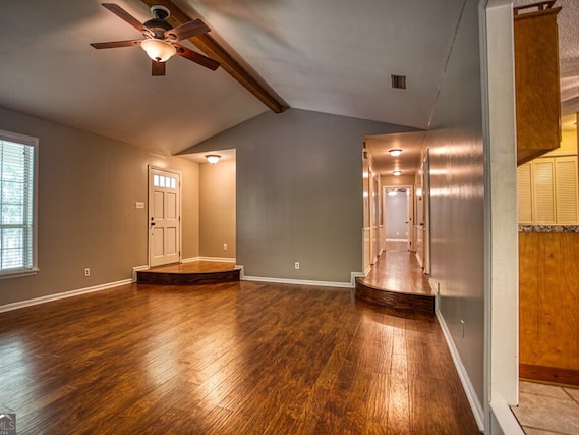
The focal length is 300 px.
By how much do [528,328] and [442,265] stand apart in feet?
5.06

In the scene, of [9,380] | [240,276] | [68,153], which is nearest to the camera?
[9,380]

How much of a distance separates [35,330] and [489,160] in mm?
4177

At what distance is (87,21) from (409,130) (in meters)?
4.37

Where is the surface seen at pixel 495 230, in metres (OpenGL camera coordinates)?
(1.00, -0.07, -1.53)

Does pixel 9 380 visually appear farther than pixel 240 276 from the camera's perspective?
No

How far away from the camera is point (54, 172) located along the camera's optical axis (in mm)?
4218

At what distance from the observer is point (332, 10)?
2461 millimetres

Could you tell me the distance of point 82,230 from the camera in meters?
4.60

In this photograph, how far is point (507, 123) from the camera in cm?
152

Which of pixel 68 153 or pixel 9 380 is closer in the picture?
pixel 9 380

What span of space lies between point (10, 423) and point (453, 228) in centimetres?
319

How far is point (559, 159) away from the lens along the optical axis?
215 inches

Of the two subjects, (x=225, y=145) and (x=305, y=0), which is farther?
(x=225, y=145)

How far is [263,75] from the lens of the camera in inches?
167

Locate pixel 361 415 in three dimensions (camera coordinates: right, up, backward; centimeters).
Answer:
(41, -114, -177)

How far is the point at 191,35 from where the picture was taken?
259 centimetres

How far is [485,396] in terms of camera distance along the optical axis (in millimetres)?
1578

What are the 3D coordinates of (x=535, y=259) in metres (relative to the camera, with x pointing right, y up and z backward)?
(1.37, -0.23, -1.76)

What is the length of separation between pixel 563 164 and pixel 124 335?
7.11m

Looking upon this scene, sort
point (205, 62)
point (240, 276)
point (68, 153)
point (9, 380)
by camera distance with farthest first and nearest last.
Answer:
1. point (240, 276)
2. point (68, 153)
3. point (205, 62)
4. point (9, 380)

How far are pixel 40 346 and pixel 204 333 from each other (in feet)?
4.70

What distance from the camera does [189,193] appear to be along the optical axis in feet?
23.2
